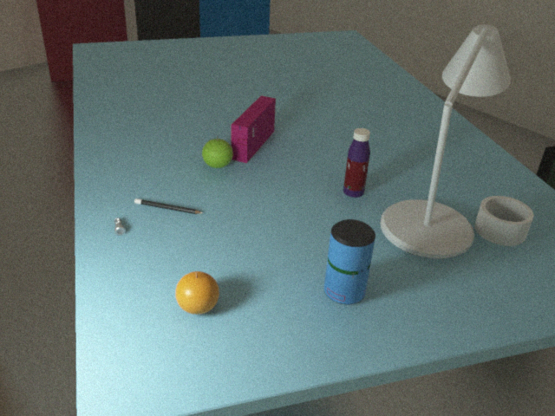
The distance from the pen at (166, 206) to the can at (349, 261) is 40.2 centimetres.
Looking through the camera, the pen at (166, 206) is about 108.3 centimetres away.
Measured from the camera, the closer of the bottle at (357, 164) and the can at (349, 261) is the can.
